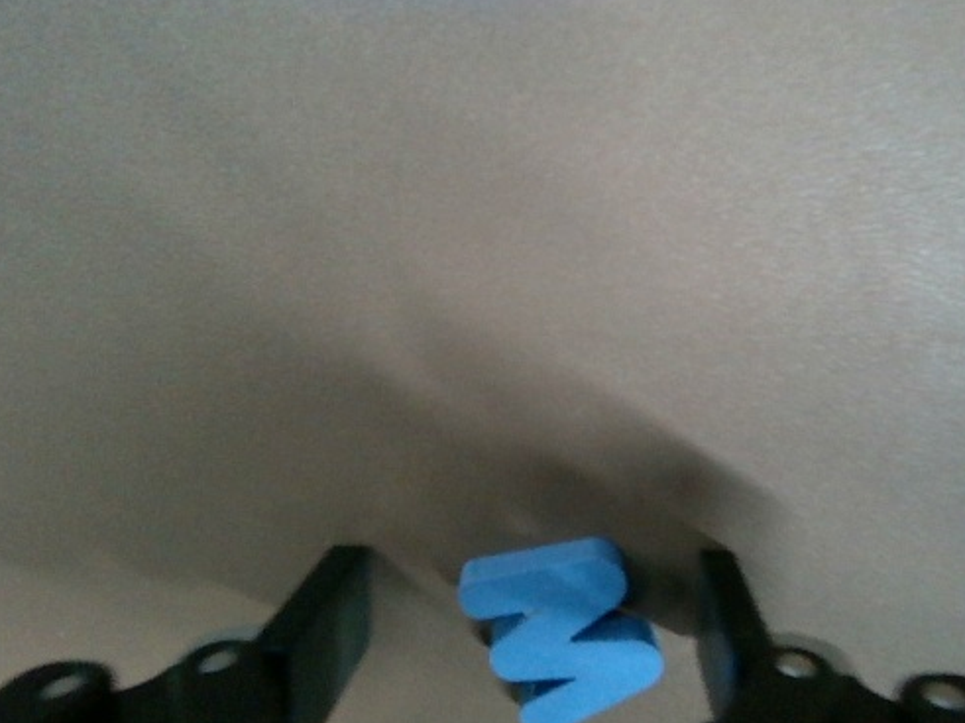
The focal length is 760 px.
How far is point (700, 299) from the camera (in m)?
0.135
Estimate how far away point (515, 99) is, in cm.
12.6
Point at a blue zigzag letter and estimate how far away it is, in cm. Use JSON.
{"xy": [580, 659], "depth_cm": 14.4}
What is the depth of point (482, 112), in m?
0.127
